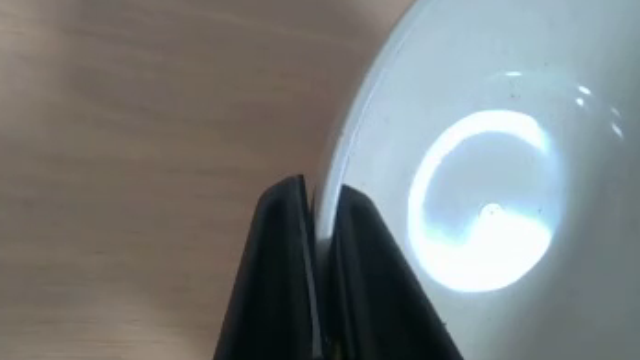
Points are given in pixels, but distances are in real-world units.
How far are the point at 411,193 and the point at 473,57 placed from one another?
0.035m

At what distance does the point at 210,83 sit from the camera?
18.3cm

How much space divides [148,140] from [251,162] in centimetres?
3.1

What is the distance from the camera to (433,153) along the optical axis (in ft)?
0.502

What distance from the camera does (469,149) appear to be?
15.6 cm

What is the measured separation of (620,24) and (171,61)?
0.118m

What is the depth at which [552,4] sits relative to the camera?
0.453 feet

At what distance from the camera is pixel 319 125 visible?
197mm

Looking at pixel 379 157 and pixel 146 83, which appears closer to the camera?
pixel 379 157

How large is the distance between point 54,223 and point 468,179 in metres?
0.105

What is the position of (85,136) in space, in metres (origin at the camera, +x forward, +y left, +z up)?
(0.157, 0.063, 0.012)

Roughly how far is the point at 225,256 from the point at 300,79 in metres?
0.069

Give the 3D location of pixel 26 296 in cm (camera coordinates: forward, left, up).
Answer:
(13.4, 6.9, -2.7)

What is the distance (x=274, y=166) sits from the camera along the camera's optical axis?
18.2 cm

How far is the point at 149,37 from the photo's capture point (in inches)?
7.05

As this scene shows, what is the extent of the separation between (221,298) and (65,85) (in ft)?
0.236

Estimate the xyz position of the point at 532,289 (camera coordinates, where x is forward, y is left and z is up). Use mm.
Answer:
(164, -57, -30)

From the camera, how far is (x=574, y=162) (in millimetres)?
162

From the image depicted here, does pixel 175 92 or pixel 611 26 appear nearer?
pixel 611 26

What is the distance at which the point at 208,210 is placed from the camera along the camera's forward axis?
0.544 ft
